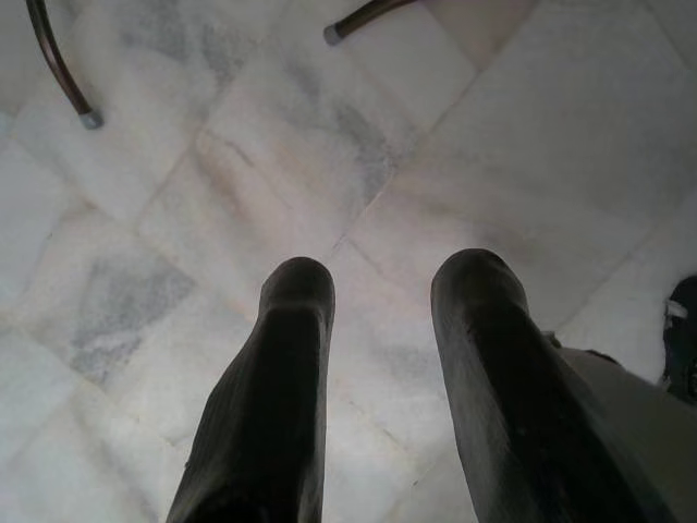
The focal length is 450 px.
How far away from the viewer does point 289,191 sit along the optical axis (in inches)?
24.93

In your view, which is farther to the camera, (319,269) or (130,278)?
(130,278)

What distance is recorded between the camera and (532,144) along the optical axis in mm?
590

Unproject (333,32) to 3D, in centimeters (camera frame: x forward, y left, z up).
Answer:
(60.2, 2.6, 30.6)

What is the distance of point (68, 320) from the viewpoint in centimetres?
69.2

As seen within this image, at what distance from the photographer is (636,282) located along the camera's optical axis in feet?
1.91

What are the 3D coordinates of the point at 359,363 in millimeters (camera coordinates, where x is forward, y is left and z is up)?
(634, -10, -150)

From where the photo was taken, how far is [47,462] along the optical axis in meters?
0.71

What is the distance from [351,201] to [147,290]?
337mm

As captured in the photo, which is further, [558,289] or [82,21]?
[82,21]

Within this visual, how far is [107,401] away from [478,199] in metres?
0.64

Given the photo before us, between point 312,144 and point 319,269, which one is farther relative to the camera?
point 312,144

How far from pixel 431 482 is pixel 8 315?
0.70m

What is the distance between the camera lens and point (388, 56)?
0.61 meters

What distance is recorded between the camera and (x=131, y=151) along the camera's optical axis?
660mm

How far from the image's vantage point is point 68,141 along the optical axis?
672 mm

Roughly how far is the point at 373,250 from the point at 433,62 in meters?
0.27
